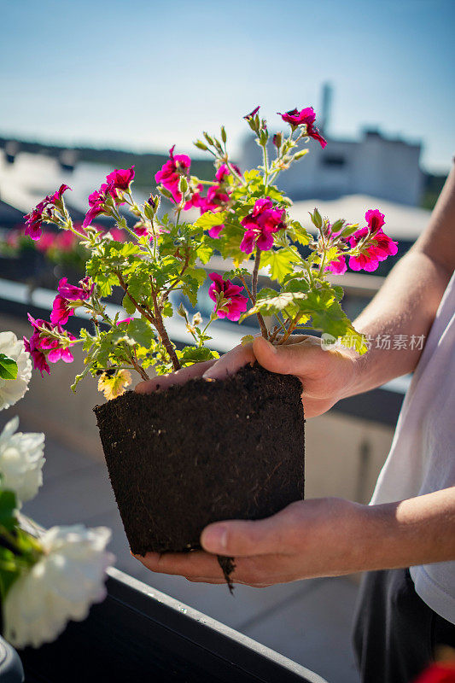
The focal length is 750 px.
7cm of clearance, enough for the soil block at pixel 203,455? Answer yes or no.

no

